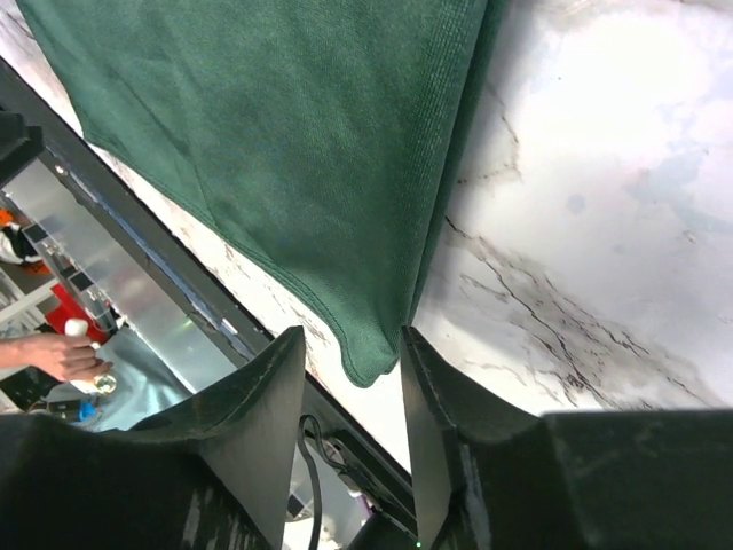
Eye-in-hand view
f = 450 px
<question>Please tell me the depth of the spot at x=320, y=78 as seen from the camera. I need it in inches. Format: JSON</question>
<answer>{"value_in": 4.8}</answer>
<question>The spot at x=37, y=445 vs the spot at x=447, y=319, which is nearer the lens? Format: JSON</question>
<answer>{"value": "spot at x=37, y=445"}</answer>
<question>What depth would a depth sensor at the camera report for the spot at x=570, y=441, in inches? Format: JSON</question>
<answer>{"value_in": 1.3}</answer>
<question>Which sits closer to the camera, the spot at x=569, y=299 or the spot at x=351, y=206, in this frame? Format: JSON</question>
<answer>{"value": "spot at x=569, y=299"}</answer>
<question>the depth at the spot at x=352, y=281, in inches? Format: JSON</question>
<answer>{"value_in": 6.9}</answer>
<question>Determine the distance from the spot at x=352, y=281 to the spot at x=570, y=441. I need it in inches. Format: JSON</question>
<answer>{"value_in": 5.7}</answer>
